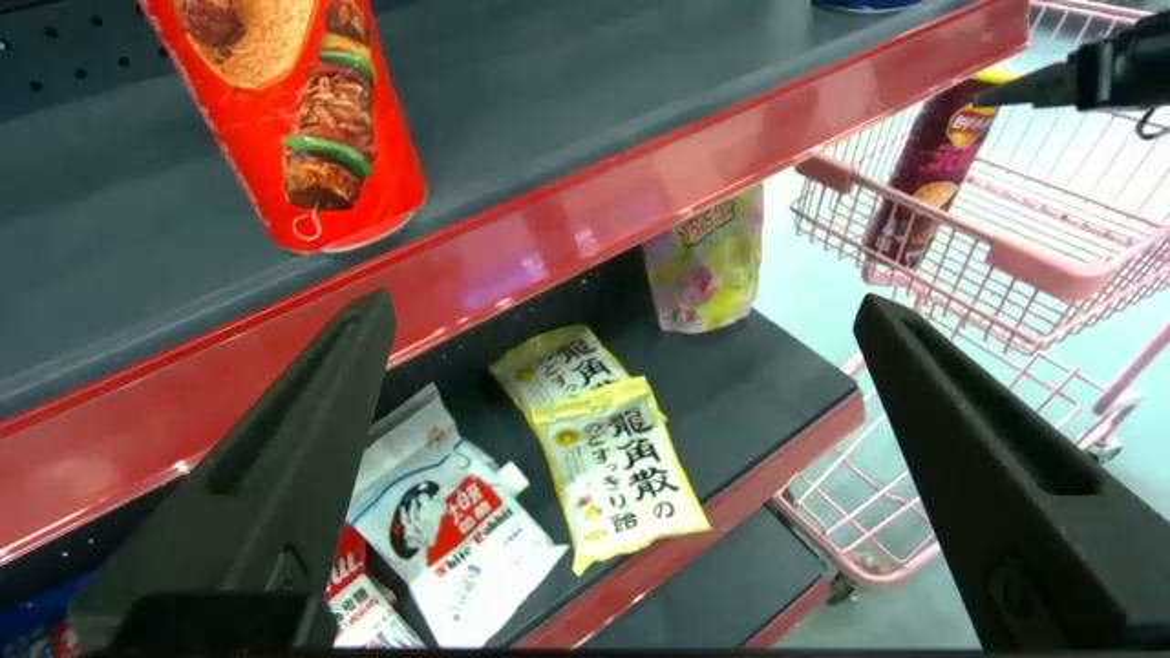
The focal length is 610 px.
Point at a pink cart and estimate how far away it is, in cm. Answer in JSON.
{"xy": [1017, 276], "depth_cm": 52.0}
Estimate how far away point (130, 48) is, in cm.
39.0
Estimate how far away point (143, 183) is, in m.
0.300
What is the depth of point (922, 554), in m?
0.927
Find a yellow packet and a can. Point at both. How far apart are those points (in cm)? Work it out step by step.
Yellow packet: at (631, 505), depth ≈ 57.5 cm
Can: at (278, 57), depth ≈ 18.2 cm
Difference in the image plane ≈ 27.9 cm
Depth difference = 57.5 − 18.2 = 39.3 cm
Total distance = √(difference in the image plane² + depth difference²) = √(27.9² + 39.3²) = 48.2 cm
